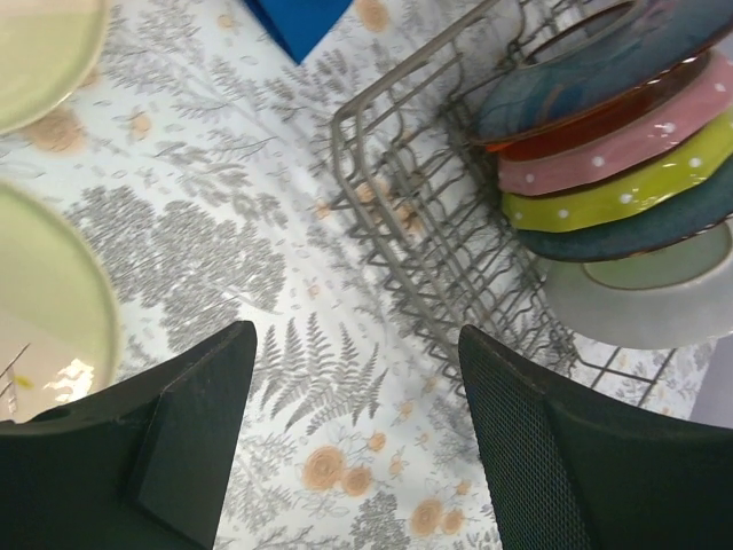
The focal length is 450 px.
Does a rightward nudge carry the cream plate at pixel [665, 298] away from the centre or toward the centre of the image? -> away from the centre
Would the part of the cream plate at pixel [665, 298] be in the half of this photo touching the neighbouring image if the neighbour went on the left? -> no
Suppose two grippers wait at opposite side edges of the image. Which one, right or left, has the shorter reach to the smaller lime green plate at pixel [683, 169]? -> right
